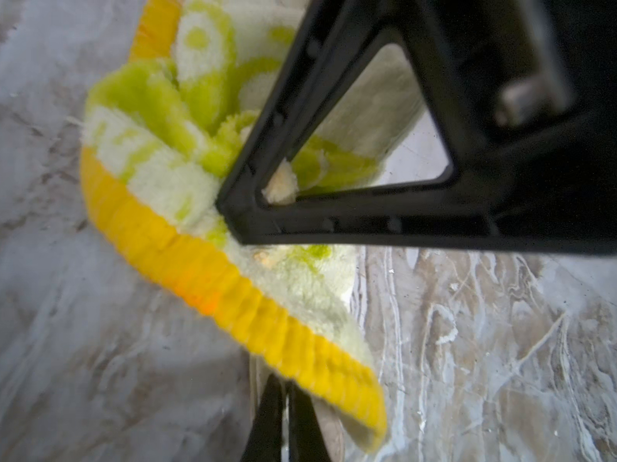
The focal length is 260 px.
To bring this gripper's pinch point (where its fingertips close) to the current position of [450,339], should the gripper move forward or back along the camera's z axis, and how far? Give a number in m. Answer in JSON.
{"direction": "forward", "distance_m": 0.040}

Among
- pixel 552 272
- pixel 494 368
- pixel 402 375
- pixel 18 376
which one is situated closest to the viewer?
pixel 18 376

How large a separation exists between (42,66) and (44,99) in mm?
12

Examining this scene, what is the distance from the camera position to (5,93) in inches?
3.04

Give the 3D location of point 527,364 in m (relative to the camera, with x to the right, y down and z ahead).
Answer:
(0.118, 0.068, 0.152)

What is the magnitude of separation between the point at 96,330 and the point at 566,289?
0.817 feet

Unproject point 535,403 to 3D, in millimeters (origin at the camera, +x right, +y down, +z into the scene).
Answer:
(120, 86, 149)

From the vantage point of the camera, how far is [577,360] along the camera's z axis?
16.9cm

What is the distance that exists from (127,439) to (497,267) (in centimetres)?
18.7

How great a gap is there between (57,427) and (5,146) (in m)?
0.084

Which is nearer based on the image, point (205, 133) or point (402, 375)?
point (205, 133)

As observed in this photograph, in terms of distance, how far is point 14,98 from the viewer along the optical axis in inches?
3.07

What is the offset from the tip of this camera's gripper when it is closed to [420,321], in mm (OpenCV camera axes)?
(63, -13, 35)

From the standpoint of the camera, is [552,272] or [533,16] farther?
[552,272]

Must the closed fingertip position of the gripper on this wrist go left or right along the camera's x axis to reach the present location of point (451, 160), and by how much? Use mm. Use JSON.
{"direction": "right", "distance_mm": 36}

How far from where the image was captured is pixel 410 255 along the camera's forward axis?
0.437 feet

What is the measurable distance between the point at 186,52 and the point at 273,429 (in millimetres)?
101

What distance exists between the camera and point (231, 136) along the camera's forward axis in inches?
2.95

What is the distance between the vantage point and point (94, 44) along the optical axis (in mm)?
91

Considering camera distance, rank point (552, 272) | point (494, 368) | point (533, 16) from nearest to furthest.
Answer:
point (533, 16), point (494, 368), point (552, 272)

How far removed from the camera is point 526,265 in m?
0.168

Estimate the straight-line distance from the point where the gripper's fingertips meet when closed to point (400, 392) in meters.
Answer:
0.057

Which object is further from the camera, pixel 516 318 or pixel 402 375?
pixel 516 318

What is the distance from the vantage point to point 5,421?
0.063 meters

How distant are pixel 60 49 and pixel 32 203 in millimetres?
54

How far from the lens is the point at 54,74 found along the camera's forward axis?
84mm

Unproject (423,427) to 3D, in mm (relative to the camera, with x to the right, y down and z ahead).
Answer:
(50, 82, 118)
